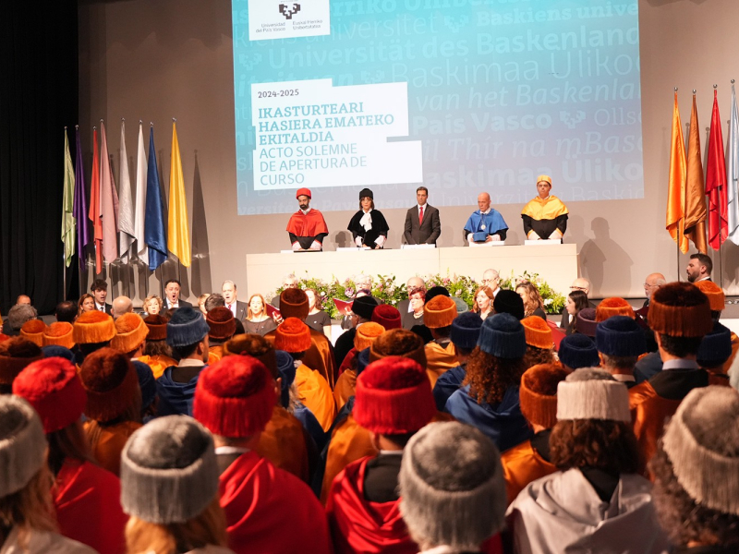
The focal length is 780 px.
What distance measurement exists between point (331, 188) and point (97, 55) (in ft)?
15.5

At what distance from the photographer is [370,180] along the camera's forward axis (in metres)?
11.2

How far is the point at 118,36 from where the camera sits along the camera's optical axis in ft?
41.4

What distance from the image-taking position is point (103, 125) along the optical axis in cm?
1229

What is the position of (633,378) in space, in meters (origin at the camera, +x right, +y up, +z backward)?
(1.06, -0.41, -3.14)

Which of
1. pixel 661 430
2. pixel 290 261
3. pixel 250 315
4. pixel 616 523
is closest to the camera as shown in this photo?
pixel 616 523

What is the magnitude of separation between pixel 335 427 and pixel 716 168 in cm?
885

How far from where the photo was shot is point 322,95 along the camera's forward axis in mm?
11250

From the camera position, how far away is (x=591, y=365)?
3186 mm

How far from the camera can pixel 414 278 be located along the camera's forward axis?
803 centimetres

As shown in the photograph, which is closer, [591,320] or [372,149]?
[591,320]

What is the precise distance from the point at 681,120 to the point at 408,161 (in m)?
3.84

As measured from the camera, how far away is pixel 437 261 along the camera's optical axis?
9516 mm

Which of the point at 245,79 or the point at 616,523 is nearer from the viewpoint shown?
the point at 616,523

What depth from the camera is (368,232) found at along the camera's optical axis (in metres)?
10.2

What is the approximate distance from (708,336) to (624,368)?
1.56ft

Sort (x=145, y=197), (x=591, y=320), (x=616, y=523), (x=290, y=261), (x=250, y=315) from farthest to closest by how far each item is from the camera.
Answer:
1. (x=145, y=197)
2. (x=290, y=261)
3. (x=250, y=315)
4. (x=591, y=320)
5. (x=616, y=523)

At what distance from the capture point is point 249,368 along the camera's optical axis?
1.98 meters

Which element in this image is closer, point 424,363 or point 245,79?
point 424,363

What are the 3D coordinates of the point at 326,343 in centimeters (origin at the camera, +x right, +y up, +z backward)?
(-27, -41, -487)

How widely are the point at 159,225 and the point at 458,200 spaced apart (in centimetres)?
441

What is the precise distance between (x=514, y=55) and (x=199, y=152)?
201 inches

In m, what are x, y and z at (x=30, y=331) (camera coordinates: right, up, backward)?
(-2.09, -0.34, -4.79)
